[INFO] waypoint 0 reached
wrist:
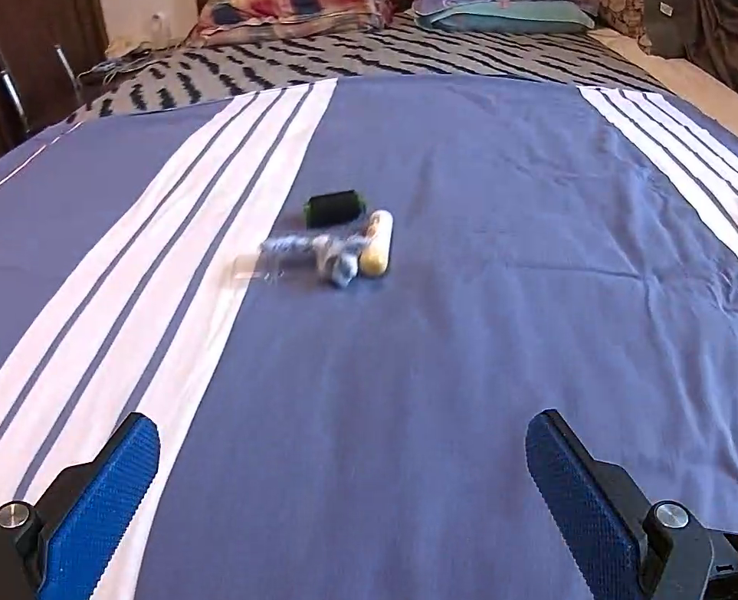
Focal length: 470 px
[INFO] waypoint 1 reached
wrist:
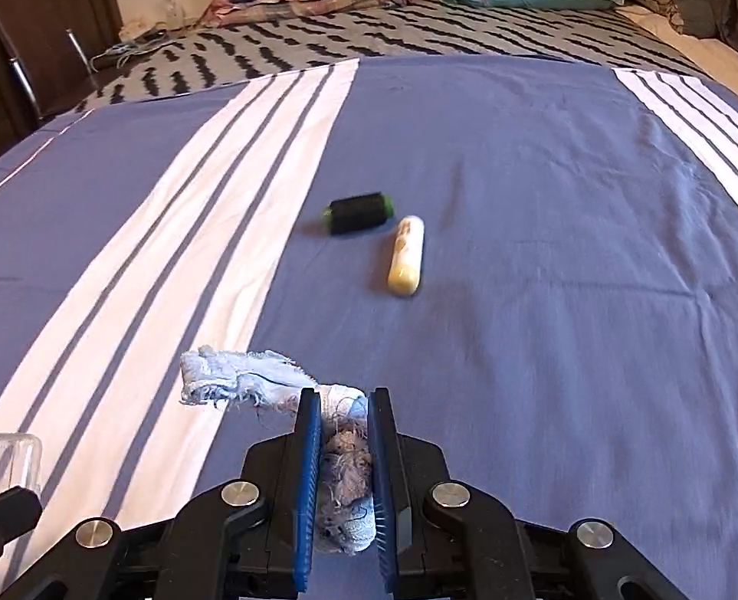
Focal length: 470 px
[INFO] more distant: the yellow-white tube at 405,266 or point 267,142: point 267,142
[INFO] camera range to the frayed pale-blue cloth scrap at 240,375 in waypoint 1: 5.3 inches
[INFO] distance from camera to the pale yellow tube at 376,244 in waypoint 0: 14.5 inches
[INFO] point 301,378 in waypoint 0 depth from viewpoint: 11.1 inches
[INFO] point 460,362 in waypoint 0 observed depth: 11.1 inches
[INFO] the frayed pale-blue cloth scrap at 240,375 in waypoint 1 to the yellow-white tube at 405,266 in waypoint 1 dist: 8.0 inches
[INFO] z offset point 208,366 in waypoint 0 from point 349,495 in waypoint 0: 3.0 inches
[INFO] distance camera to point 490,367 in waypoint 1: 10.4 inches
